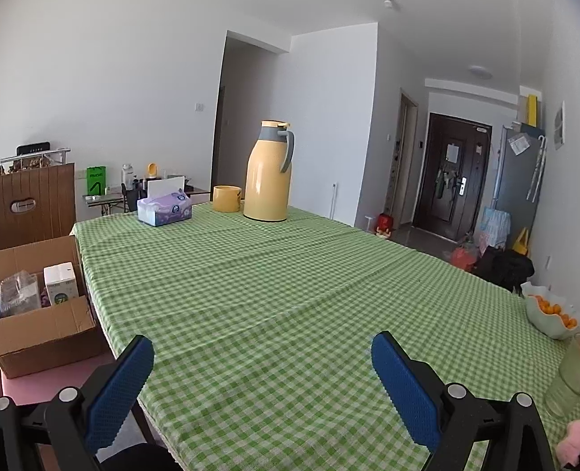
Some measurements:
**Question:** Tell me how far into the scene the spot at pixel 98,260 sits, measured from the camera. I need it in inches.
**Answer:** The spot at pixel 98,260 sits about 17.4 inches away.

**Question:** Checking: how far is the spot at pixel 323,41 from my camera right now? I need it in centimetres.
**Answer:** I'd estimate 290.1 centimetres.

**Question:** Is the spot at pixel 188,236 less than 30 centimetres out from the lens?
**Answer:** no

